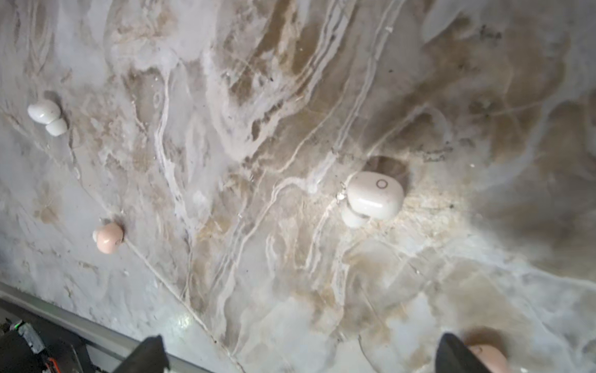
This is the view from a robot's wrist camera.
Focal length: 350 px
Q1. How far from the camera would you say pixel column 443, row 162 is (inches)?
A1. ~4.8in

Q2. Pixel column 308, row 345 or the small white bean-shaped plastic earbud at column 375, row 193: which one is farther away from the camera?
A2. pixel column 308, row 345

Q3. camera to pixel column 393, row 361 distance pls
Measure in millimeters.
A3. ~166mm

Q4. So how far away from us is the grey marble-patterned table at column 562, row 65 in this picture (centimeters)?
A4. ~9.6cm

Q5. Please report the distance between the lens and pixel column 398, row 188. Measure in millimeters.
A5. ~126mm

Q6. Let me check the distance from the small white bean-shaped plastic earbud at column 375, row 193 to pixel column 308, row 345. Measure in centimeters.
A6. ~10.3cm

